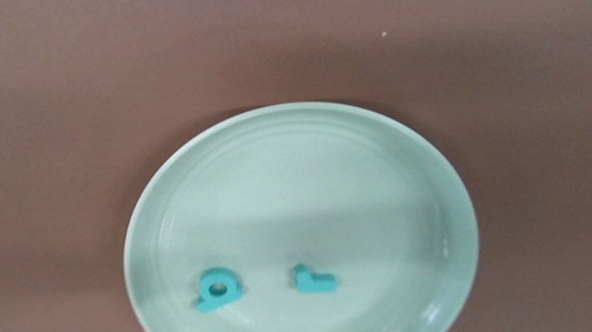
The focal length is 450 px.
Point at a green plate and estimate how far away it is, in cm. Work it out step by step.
Position in the image: (321, 165)
Endpoints: (124, 253), (478, 253)
Size in pixels = 478 - 124 = 354 px
Actual size ≈ 19.5 cm
Depth = focal length × actual size / size in pixels = 450 × 19.5 / 354 = 24.8 cm
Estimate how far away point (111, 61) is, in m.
0.231
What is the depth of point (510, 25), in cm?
21.8
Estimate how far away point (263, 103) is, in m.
0.239
